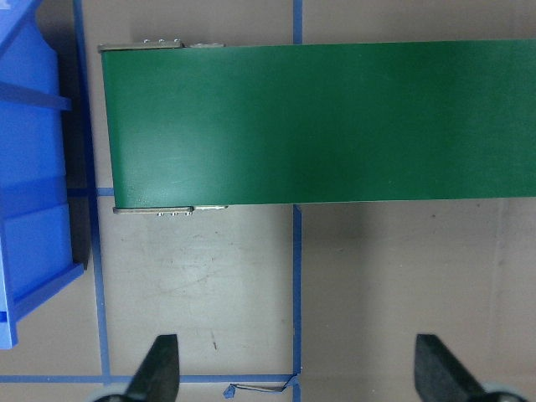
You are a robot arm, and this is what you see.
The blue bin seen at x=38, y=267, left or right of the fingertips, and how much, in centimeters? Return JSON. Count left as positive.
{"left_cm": 24.7}
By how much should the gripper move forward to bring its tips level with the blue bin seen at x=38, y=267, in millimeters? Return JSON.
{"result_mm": 225}
